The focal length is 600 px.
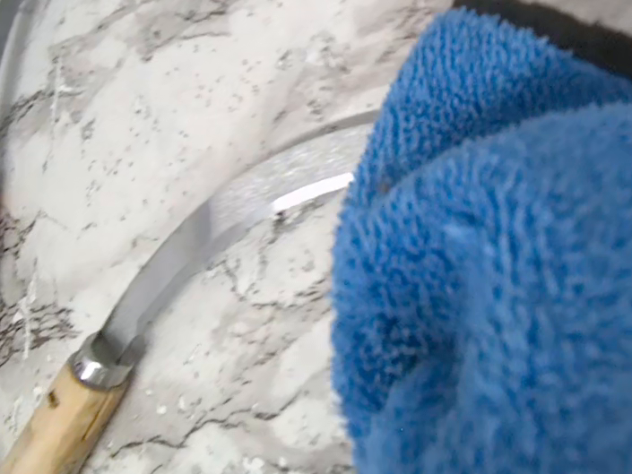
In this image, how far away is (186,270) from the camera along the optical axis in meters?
0.209

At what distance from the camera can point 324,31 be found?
184mm

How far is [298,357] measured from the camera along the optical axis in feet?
0.583

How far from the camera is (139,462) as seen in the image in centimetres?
21.7

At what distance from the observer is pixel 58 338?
25.6 centimetres

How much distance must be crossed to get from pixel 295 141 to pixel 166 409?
3.62 inches

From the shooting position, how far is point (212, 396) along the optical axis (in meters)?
0.198

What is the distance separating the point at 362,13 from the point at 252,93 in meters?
0.047

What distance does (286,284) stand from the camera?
0.184m

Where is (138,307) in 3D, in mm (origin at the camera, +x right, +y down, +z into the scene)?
(-56, 20, 213)

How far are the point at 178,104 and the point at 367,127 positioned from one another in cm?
8.7

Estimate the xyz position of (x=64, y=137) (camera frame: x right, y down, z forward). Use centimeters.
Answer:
(-10.1, -4.0, 27.0)

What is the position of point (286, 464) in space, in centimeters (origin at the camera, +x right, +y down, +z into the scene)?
(-0.6, 5.8, 17.7)

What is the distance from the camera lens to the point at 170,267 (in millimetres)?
212

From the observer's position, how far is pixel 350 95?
175 mm
